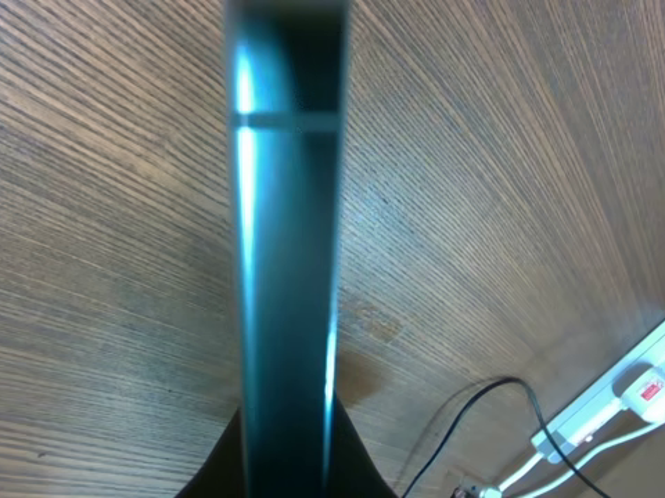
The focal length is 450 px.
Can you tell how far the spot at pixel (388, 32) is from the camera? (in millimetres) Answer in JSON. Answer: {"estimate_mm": 176}
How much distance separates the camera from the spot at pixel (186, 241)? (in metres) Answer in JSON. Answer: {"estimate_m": 0.180}
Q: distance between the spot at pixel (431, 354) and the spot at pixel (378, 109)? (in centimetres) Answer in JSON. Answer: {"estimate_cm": 19.0}
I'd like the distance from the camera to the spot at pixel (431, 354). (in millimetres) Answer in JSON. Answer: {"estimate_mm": 320}
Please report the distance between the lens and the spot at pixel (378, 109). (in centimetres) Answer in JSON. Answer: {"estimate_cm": 19.2}
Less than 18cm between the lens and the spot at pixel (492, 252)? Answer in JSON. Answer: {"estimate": false}
